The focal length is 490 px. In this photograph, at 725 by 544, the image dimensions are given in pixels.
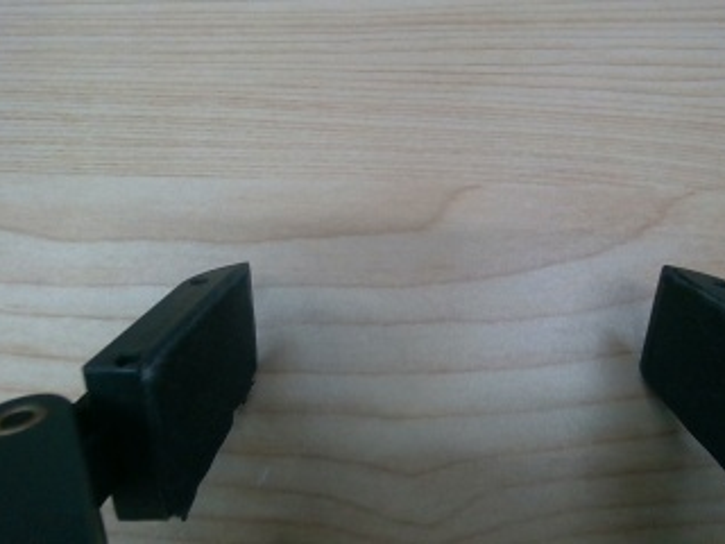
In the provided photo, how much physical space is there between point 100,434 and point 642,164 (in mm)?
130

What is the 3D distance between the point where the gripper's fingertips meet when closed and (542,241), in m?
0.03

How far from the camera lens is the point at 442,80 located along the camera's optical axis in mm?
139

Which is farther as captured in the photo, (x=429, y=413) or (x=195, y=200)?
(x=195, y=200)

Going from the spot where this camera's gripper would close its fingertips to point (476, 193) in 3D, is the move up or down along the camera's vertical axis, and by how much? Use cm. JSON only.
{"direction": "up", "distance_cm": 2.6}

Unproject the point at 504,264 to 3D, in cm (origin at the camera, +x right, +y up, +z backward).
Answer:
(3.3, 0.2, -11.3)

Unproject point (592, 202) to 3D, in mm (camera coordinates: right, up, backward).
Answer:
(57, 17, -118)

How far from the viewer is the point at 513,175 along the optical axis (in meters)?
0.12

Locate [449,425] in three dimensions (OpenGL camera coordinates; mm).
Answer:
(18, -31, -98)

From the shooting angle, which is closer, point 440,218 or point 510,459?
point 510,459

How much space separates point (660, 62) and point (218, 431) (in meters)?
0.15

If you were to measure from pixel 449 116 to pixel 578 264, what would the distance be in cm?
5.3

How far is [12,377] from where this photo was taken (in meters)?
0.11

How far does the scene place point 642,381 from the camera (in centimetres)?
10.1

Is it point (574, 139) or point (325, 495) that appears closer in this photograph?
point (325, 495)

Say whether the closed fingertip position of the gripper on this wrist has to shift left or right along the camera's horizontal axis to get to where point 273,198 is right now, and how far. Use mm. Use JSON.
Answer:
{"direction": "left", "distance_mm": 39}

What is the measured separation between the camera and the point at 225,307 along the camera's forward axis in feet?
0.26

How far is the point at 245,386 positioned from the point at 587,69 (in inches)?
4.98

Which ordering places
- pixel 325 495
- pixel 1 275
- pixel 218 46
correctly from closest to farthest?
pixel 325 495 → pixel 1 275 → pixel 218 46

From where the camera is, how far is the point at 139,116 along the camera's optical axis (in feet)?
0.46

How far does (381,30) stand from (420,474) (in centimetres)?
12.6

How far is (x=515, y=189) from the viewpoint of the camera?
0.12 metres

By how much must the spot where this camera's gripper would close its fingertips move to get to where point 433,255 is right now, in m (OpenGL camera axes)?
(-0.001, 0.010, -0.003)

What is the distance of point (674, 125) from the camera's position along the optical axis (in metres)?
0.13

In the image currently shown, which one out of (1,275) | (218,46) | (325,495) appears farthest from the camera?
(218,46)

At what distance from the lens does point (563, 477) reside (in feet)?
0.30

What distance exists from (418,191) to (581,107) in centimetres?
5.4
